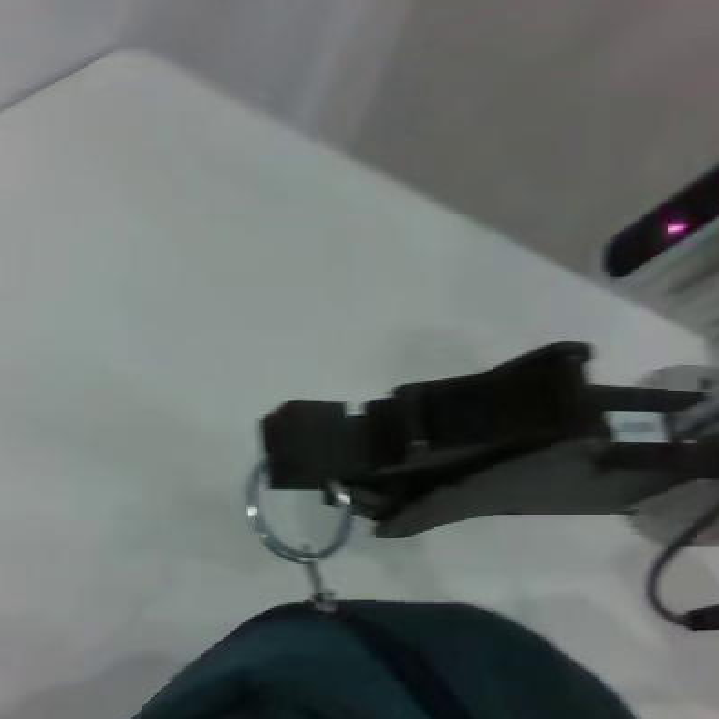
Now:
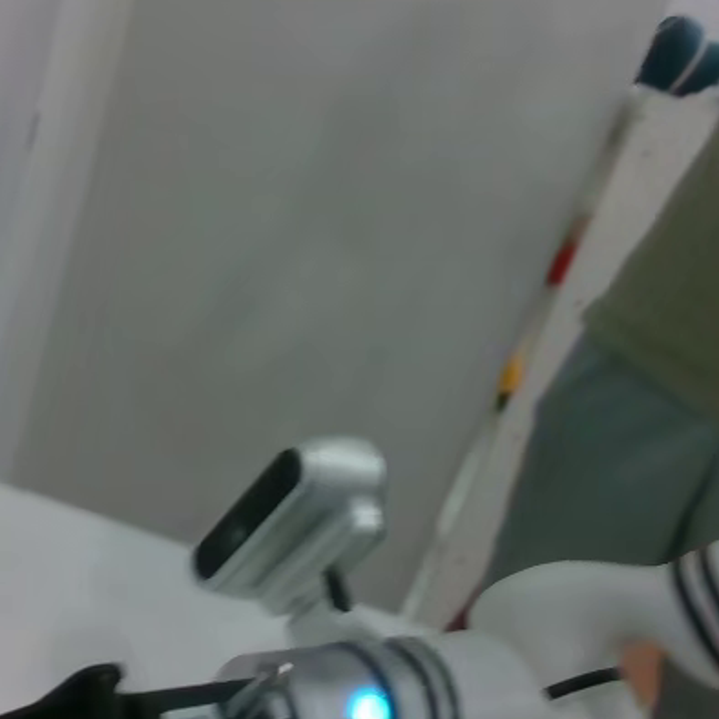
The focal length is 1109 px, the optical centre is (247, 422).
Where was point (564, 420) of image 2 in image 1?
out of view
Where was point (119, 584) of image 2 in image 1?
[476, 288]
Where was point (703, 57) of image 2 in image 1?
out of view
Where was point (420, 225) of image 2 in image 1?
out of view
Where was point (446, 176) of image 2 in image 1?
out of view
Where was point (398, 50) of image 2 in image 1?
out of view
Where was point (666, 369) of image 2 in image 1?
out of view
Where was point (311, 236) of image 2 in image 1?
out of view
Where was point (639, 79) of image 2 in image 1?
out of view
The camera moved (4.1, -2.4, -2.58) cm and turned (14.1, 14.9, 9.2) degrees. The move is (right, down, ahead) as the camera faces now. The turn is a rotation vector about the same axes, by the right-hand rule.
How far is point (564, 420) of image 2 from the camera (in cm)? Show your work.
In image 1: out of view, so can't triangulate
Depth by eye ≈ 94.2 cm
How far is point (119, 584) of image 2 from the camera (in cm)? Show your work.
In image 1: (476, 288)
Lens distortion: small
Corrected for the turn = (476, 288) rotated by (-14.1, -14.9, -9.2) degrees = (182, 551)
Disparity in x = 182 - 119 = 63 px
Pixels from centre = 182 - 247 = -65 px
Depth = (focal length · move right - pixels from centre · move ahead) / disparity = (1109 · 4.1 - (-65) · (-2.58)) / 63 = (4546.9 - 167.7) / 63 = 4379.2 / 63 = 69.5 cm
